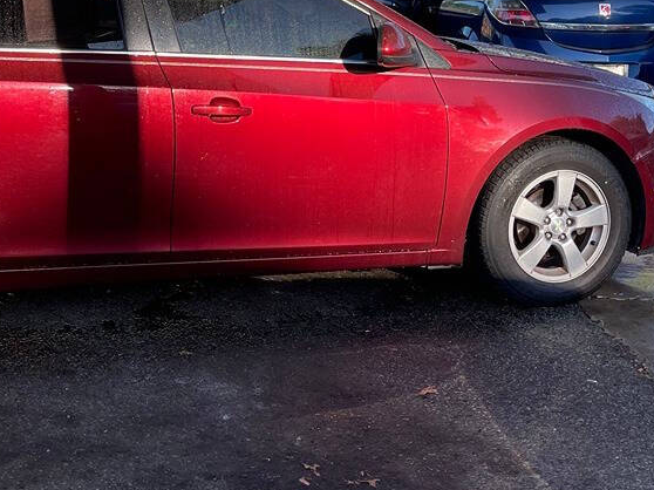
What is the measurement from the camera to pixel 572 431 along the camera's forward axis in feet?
14.3

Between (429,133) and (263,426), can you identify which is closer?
(263,426)

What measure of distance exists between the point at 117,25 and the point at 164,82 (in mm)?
319

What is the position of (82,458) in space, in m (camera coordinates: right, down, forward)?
(-0.81, 0.71, 3.90)

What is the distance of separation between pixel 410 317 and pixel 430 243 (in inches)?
14.8

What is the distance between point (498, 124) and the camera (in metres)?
5.29

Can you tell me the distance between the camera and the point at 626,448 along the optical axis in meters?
4.27

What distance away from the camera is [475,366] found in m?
4.92

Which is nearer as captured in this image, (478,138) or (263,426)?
(263,426)

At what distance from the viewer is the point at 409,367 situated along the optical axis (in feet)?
16.0

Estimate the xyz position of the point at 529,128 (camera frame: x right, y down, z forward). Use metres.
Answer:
(0.88, -0.52, 5.35)

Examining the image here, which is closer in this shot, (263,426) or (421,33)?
(263,426)

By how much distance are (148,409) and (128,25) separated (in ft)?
5.19

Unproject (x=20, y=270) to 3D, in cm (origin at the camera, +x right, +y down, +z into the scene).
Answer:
(-124, 11, 469)

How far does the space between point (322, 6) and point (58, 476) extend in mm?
2375

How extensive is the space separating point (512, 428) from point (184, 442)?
46.1 inches

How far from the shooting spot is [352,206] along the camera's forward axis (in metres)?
5.12

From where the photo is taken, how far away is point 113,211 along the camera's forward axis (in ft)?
15.5

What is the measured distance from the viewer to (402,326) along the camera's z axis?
17.6 ft

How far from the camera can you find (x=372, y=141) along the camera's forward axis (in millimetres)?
5082

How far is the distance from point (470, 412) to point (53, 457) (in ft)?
5.05
